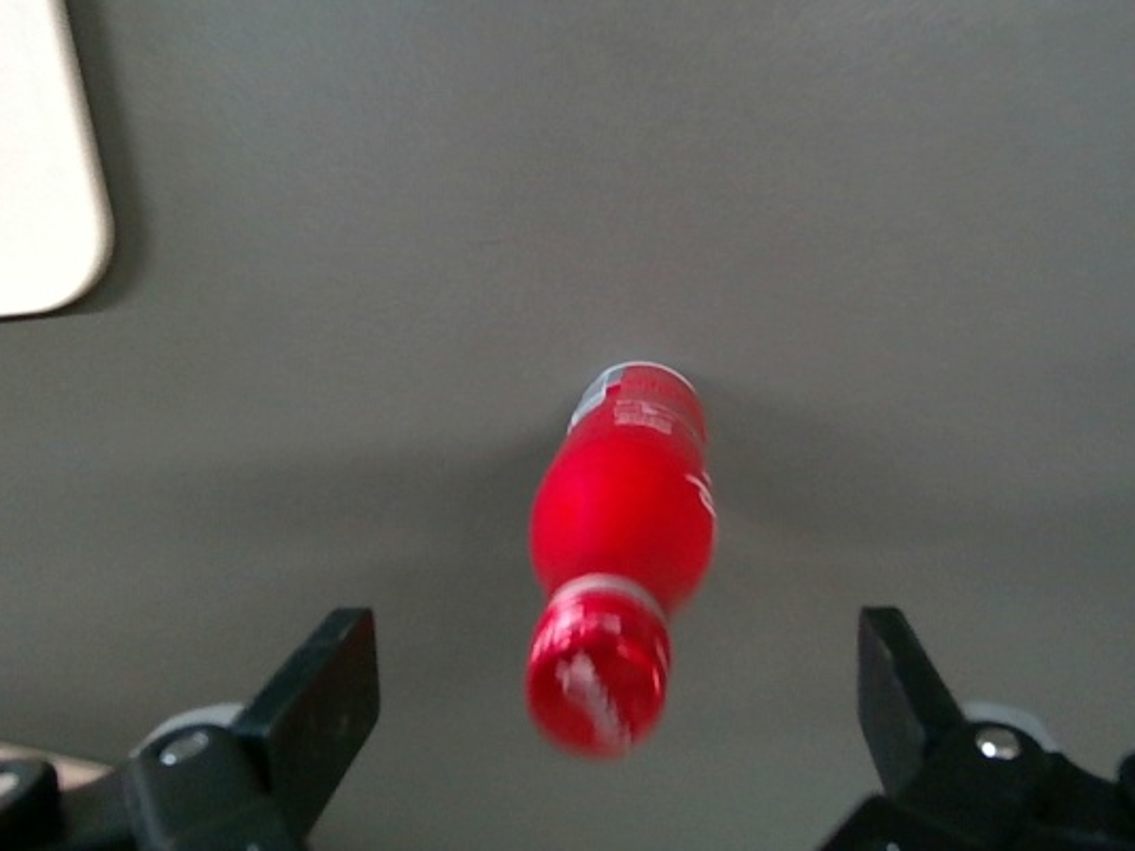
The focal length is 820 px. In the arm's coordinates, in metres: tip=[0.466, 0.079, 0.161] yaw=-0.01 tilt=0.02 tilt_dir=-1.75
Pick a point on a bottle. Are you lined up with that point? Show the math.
Bottle: at (623, 520)
Spot straight below the gripper: (608, 623)
Error right in the image ≈ 0.001 m
Error up in the image ≈ 0.008 m
Image right, in the arm's axes = (cos(yaw), sin(yaw)) = (cos(-0.01), sin(-0.01)) = (1.000, -0.010)
Image up, in the arm's axes = (-sin(yaw), cos(yaw)) = (0.010, 1.000)
Move = error right · image right + error up · image up = 0.001 · (1.000, -0.010) + 0.008 · (0.010, 1.000) = (0.001, 0.008) m
Goal = tip + move = (0.466, 0.079) + (0.001, 0.008) = (0.467, 0.087) m
Length of the move = √(0.001² + 0.008²) = 0.008 m
Lined up (within 0.02 m)? 0.008 < 0.02, so yes
